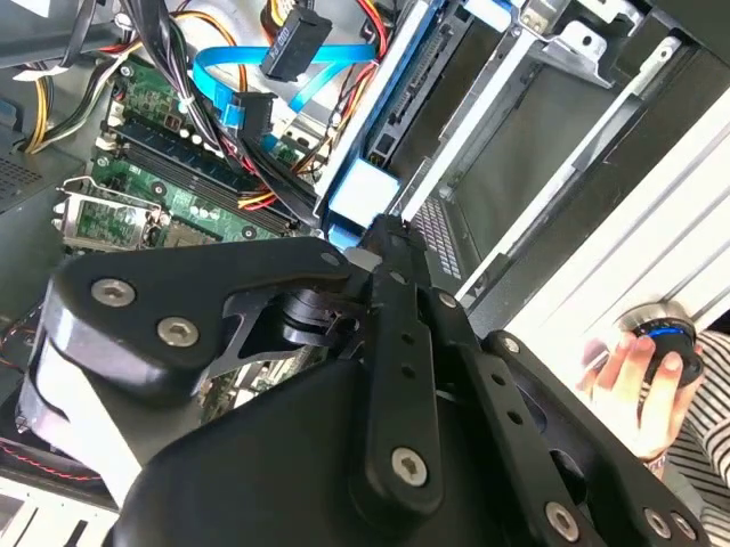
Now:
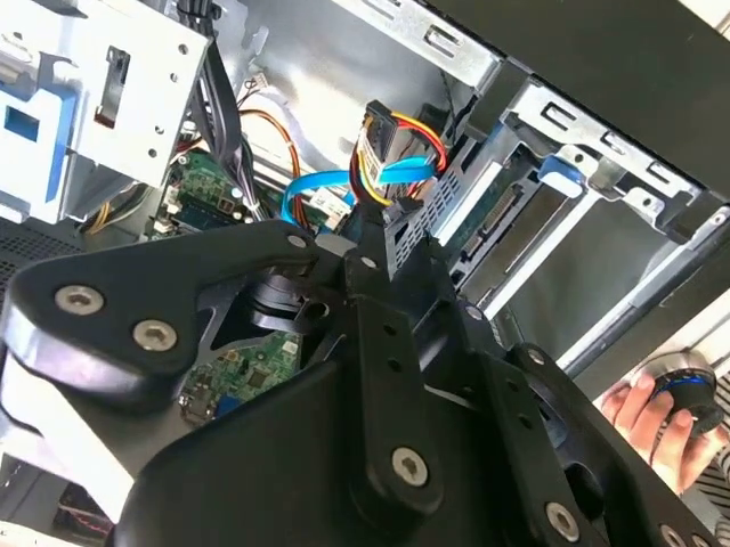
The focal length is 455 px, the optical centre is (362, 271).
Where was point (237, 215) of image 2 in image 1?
[184, 134]
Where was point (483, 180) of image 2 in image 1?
[408, 24]
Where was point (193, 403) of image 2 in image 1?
hidden
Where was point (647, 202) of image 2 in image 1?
[587, 41]
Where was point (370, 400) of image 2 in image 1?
on the gripper
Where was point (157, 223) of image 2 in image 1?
[100, 140]
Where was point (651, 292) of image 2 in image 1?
[596, 151]
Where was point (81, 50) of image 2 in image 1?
out of view
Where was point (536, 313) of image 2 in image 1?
[492, 225]
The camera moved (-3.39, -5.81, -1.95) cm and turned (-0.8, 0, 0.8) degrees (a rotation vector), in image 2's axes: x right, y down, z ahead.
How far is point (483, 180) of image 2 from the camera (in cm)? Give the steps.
Same point in image 1: (408, 24)
Lens distortion: small
Corrected for the turn = (408, 24) rotated by (0.8, 0, -0.8) degrees = (405, 15)
Parallax in y = 15 - 180 = -165 px
Pixels from centre = 15 - 271 = -256 px
Depth = (focal length · move down - pixels from centre · move ahead) / parallax = (455 · (-5.81) - (-256) · (-1.95)) / (-165) = (-2643.55 - 499.2) / (-165) = -3142.75 / (-165) = 19.0 cm
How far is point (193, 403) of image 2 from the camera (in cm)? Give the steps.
Same point in image 1: hidden, so can't triangulate
Depth ≈ 44.5 cm
